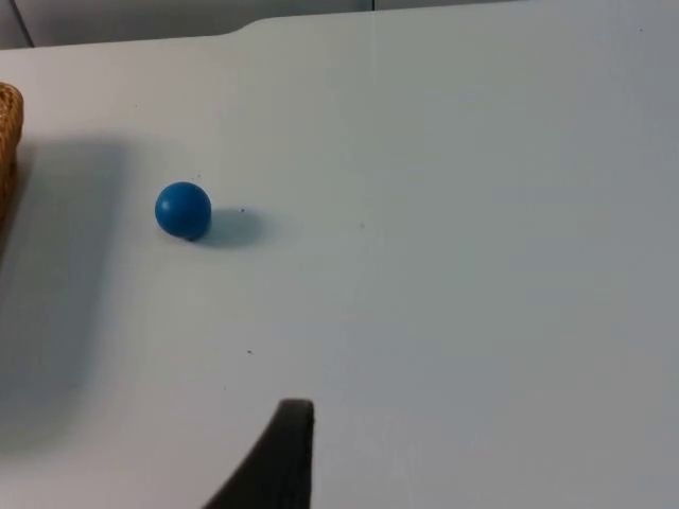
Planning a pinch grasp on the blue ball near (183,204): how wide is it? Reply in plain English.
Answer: About 41 mm.
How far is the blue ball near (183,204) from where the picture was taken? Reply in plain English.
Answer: Its depth is about 483 mm.
